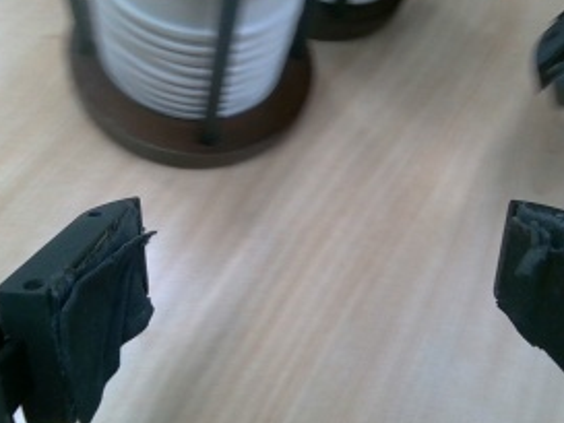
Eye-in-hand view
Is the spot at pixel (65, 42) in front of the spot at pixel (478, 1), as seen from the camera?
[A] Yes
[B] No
[A] Yes
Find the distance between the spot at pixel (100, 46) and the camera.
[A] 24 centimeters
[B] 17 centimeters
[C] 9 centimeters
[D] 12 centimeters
[B] 17 centimeters
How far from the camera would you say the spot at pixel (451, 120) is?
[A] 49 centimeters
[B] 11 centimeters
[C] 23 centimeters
[C] 23 centimeters
